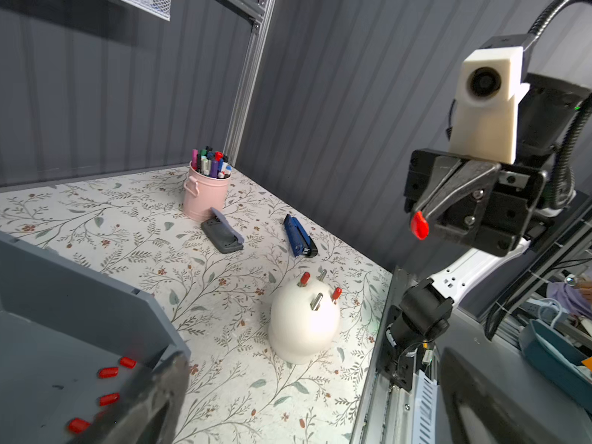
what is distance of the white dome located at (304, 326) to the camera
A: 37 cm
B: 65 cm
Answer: A: 37 cm
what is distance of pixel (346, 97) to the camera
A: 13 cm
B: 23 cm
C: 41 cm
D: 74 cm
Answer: D: 74 cm
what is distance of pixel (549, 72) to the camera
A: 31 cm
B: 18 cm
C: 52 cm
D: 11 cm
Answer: C: 52 cm
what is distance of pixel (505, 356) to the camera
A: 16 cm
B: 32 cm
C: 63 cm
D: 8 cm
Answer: C: 63 cm
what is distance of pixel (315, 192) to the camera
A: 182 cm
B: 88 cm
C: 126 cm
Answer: B: 88 cm
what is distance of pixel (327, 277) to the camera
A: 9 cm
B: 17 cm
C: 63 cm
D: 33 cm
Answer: C: 63 cm
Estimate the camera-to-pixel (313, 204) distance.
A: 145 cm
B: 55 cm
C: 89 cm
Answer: C: 89 cm
